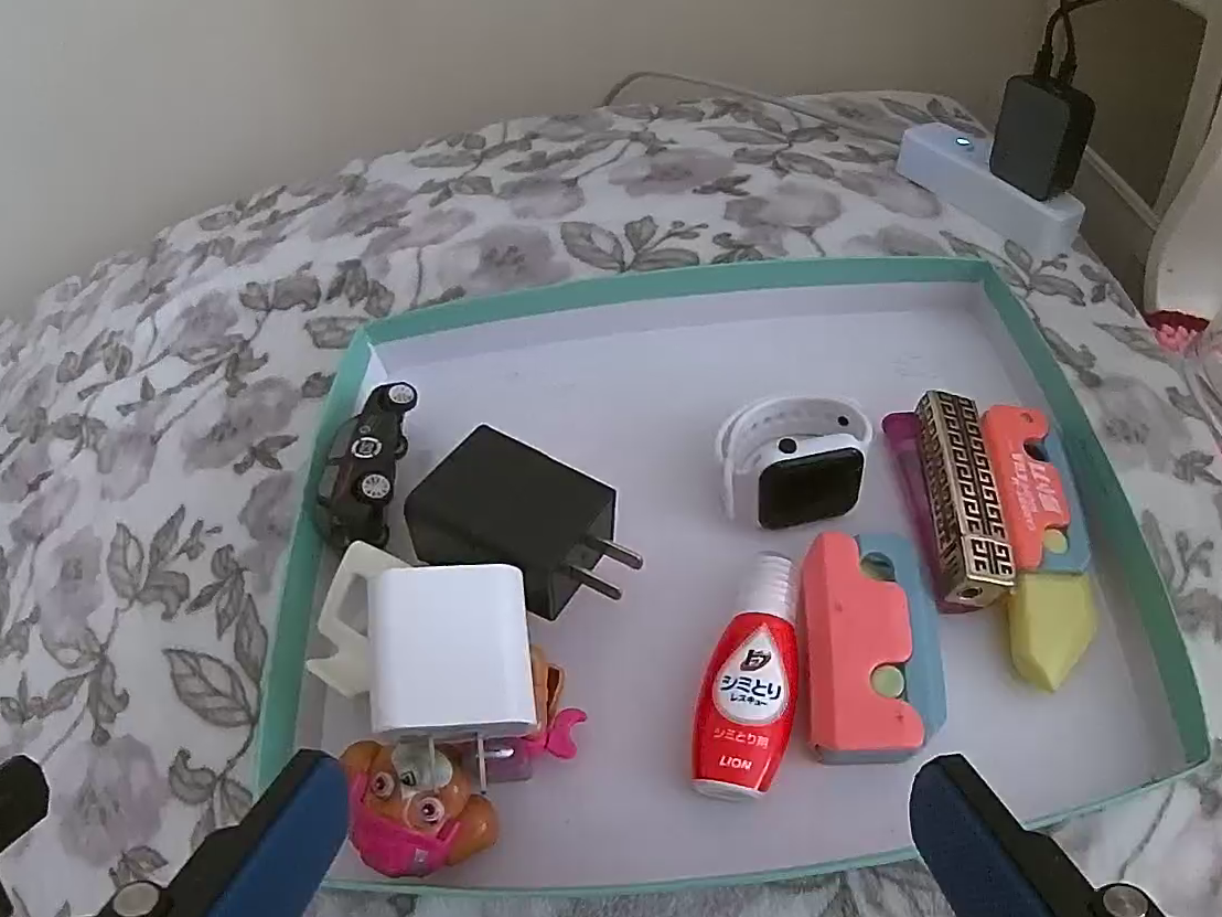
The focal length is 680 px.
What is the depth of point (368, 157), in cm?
45.2
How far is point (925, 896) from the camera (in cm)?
16.9
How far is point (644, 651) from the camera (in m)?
0.218
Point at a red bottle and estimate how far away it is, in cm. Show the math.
Location: (743, 717)
Opposite edges: (708, 666), (797, 687)
Size in pixels = √((797 − 708)² + (687 − 666)²) = 91 px
Physical size ≈ 2.6 cm
Distance from the camera = focal length × physical size / size in pixels = 680 × 2.6 / 91 = 19.4 cm
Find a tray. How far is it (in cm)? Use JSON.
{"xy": [621, 374], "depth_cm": 28.1}
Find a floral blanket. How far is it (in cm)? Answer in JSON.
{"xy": [57, 558], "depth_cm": 28.4}
